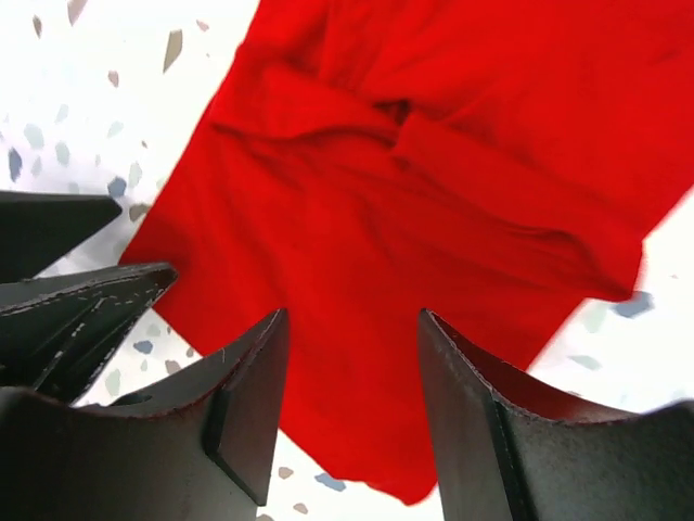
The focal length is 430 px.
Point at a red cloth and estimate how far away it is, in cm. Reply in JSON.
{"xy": [471, 160], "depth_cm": 17.6}
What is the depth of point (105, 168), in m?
0.267
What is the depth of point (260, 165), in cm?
22.3
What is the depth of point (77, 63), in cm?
26.2
